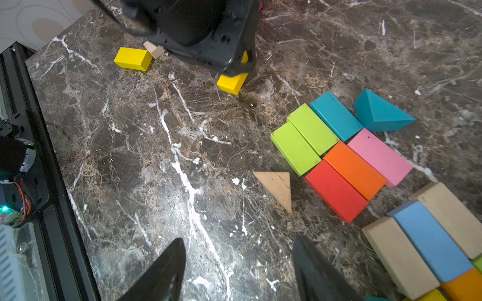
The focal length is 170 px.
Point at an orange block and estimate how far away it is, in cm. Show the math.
Position in the image: (355, 169)
Edge pixels: (346, 180), (364, 160)
Size in pixels = sqrt((364 - 346)**2 + (180 - 160)**2) = 27 px
Physical size ~ 3.0 cm
Depth = focal length * physical size / size in pixels = 170 * 3.0 / 27 = 18.9 cm
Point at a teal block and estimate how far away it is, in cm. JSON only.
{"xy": [335, 114], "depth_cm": 20.7}
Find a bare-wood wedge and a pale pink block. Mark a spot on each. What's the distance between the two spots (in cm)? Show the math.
Bare-wood wedge: at (276, 187), depth ~ 18.3 cm
Pale pink block: at (378, 156), depth ~ 18.7 cm
Difference in the image plane ~ 11.8 cm
Depth difference = 18.7 - 18.3 = 0.4 cm
Total distance = sqrt(difference in the image plane**2 + depth difference**2) = sqrt(11.8**2 + 0.4**2) = 11.8 cm
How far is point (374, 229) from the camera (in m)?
0.17
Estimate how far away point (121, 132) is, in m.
0.28
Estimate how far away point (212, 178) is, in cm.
22.8
